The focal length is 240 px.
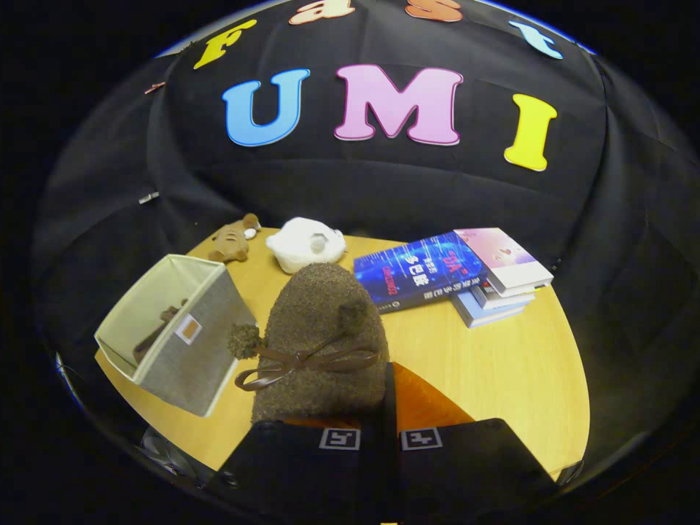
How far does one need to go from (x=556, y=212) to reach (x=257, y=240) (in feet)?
3.315

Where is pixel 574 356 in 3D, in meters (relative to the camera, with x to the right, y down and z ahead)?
(0.438, 0.215, 0.277)

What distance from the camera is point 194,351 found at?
27.3cm

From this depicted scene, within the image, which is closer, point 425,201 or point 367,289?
point 367,289

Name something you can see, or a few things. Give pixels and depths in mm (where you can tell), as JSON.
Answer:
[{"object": "grey fabric storage box", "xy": [189, 364], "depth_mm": 260}, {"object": "brown fuzzy shoe", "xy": [318, 337]}, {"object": "small plush toy", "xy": [233, 238], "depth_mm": 659}]

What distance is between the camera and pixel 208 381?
0.960ft

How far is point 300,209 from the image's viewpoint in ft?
2.578

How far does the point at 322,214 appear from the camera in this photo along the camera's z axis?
2.552 ft

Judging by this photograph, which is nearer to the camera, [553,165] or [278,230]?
[553,165]

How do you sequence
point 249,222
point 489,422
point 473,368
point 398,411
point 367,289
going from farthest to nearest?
point 249,222 > point 367,289 > point 473,368 > point 398,411 > point 489,422

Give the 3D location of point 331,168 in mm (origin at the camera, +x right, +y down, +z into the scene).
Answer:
(-63, -321, 668)

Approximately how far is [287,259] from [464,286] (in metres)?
0.388

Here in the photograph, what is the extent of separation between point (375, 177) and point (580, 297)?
2.916 feet

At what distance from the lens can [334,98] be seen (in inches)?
20.40

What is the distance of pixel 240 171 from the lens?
735 mm

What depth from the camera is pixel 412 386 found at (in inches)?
4.20

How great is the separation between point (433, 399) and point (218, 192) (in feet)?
3.326

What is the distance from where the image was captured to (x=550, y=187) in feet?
1.706
